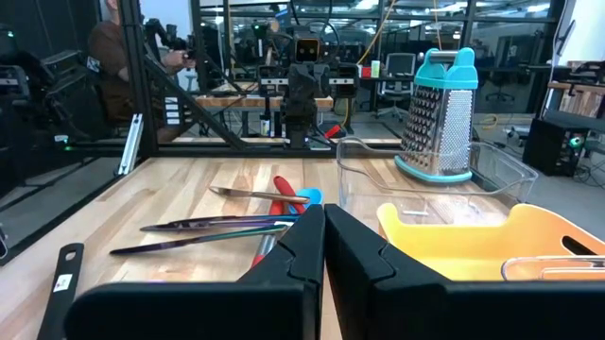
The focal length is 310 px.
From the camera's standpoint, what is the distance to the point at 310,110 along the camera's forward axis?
71.9 cm

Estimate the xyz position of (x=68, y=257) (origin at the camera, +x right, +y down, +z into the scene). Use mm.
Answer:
(-280, 104, 366)

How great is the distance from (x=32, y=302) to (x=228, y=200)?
0.28 meters

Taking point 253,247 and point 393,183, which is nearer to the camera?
point 253,247

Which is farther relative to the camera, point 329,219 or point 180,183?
point 180,183

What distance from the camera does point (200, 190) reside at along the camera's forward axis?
577 millimetres

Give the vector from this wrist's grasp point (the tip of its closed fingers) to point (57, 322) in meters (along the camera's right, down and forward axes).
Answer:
(-0.244, 0.127, 0.182)

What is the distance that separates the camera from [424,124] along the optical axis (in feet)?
2.00

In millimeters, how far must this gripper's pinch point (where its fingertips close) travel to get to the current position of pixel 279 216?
325

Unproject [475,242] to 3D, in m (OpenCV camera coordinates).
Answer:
(0.214, 0.088, 0.375)

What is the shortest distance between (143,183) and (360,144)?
0.49 m

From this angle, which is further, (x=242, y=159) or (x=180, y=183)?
(x=242, y=159)

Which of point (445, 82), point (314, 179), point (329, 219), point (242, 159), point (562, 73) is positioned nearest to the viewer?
point (329, 219)

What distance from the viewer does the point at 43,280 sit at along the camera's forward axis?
1.130 ft

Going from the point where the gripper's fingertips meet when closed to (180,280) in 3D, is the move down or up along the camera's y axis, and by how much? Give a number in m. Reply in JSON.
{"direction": "down", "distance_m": 0.108}

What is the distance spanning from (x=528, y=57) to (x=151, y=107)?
4.79m

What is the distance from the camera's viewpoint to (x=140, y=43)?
2.197 ft

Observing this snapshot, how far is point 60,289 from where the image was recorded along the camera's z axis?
32.0cm

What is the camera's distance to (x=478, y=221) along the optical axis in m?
0.49

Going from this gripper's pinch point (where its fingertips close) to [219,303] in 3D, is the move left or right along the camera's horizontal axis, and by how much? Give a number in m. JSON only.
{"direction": "left", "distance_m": 0.020}

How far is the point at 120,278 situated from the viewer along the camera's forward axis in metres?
0.35

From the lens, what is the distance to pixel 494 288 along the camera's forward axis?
3.5 centimetres

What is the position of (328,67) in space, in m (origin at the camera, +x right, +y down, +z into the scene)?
(0.048, -0.181, 0.541)

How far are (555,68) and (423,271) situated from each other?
4.46 m

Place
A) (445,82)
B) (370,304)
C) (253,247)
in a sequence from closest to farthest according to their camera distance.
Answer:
1. (370,304)
2. (253,247)
3. (445,82)

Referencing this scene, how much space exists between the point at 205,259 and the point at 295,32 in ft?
1.48

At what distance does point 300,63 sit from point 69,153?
2.081ft
